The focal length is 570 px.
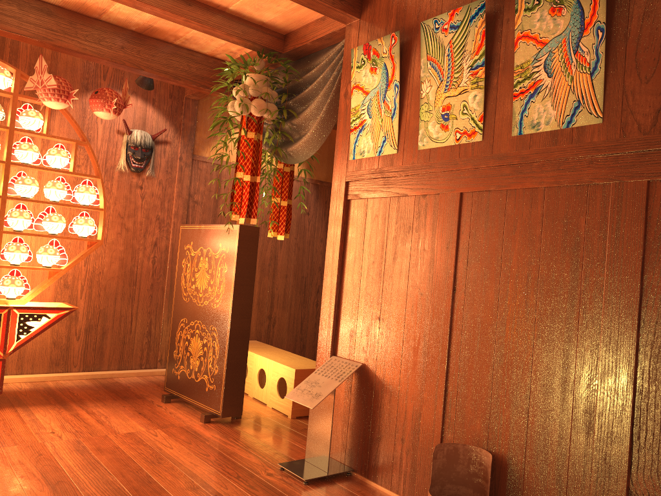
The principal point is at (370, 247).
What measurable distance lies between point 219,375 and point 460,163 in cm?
207

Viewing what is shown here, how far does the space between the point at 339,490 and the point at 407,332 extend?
0.80m

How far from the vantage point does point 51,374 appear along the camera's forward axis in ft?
14.2

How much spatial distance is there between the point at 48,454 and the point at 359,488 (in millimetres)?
1540

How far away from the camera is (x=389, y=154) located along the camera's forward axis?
2.86 metres

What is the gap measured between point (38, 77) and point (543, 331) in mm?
3326

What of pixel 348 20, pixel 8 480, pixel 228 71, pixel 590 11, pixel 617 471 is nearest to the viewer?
pixel 617 471

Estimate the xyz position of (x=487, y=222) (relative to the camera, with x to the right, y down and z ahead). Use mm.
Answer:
(490, -107, 2384)

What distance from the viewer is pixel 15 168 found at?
4.19 m

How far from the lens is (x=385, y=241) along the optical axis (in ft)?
9.37

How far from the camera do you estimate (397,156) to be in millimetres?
2807

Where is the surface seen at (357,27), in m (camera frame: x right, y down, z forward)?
(-0.07, -1.22, 3.16)

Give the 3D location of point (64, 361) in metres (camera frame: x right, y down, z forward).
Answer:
(-2.38, 0.88, 4.44)

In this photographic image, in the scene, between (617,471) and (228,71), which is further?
(228,71)

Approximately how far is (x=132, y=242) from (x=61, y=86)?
5.04 ft

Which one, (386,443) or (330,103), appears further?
(330,103)

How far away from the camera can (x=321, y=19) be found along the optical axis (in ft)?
11.3

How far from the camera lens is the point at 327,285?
3.15 metres

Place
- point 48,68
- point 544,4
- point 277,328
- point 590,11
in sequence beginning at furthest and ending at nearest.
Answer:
point 277,328
point 48,68
point 544,4
point 590,11

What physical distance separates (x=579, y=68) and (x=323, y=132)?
1757 millimetres

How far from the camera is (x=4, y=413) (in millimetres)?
3393

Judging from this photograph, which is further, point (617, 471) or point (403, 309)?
point (403, 309)

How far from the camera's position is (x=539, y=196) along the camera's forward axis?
7.24 feet
